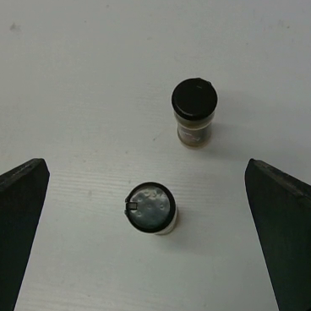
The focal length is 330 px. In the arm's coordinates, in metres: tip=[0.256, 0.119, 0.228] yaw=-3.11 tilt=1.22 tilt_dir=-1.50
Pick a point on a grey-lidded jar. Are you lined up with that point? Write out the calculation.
Grey-lidded jar: at (152, 208)
Spot straight below the gripper: (168, 201)
Gap right in the picture ≈ -0.012 m
Gap up in the picture ≈ -0.006 m
Picture right, in the arm's axes = (cos(yaw), sin(yaw)) = (cos(-3.11), sin(-3.11)) = (-1.000, -0.032)
Picture up, in the arm's axes = (-sin(yaw), cos(yaw)) = (0.032, -1.000)
Move = gap right × picture right + gap up × picture up = -0.012 × (-1.000, -0.032) + (-0.006) × (0.032, -1.000) = (0.012, 0.006) m
New position = tip + move = (0.256, 0.119) + (0.012, 0.006) = (0.268, 0.125) m
Distance to move = √(0.012² + 0.006²) = 0.013 m
Lined up (within 0.02 m)? 0.013 < 0.02, so yes
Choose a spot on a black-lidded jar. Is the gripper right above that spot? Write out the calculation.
Black-lidded jar: at (194, 111)
Spot straight below the gripper: (168, 201)
Gap right in the picture ≈ 0.025 m
Gap up in the picture ≈ 0.076 m
Picture right, in the arm's axes = (cos(yaw), sin(yaw)) = (cos(-3.11), sin(-3.11)) = (-1.000, -0.032)
Picture up, in the arm's axes = (-sin(yaw), cos(yaw)) = (0.032, -1.000)
Move = gap right × picture right + gap up × picture up = 0.025 × (-1.000, -0.032) + 0.076 × (0.032, -1.000) = (-0.023, -0.077) m
New position = tip + move = (0.256, 0.119) + (-0.023, -0.077) = (0.233, 0.042) m
Distance to move = √((-0.023)² + (-0.077)²) = 0.080 m
Lined up (within 0.02 m)? 0.080 ≥ 0.02, so no
